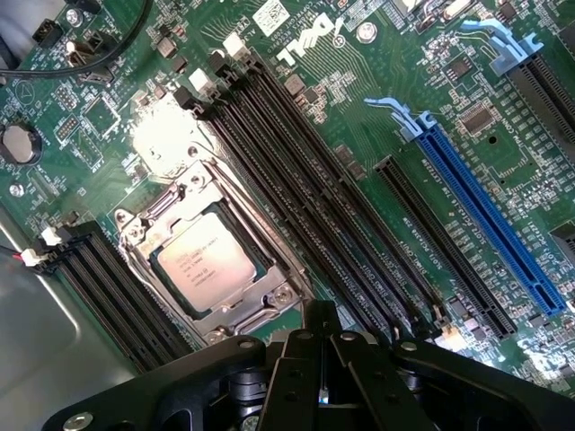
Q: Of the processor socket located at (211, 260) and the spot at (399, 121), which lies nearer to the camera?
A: Pretty sure it's the spot at (399, 121).
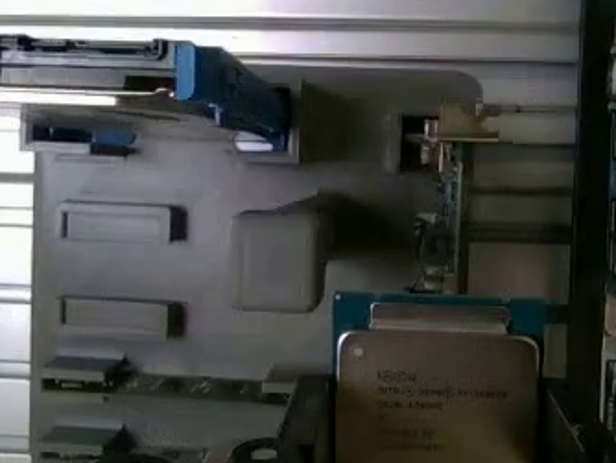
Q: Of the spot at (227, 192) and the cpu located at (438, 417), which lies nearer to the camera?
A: Pretty sure it's the cpu located at (438, 417).
